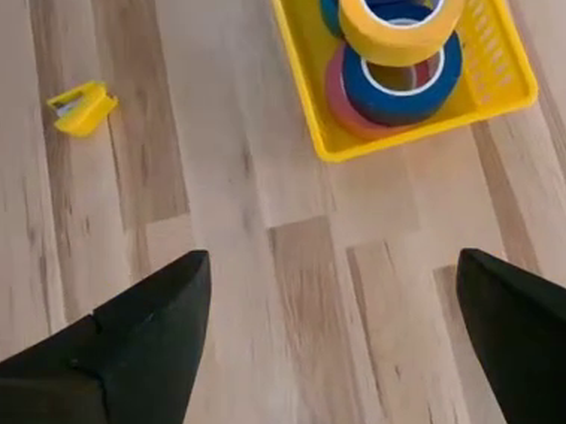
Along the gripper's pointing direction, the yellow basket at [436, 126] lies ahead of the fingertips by 13.5 centimeters.
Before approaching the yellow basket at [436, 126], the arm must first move 5.8 centimeters right and 0.0 centimeters up.
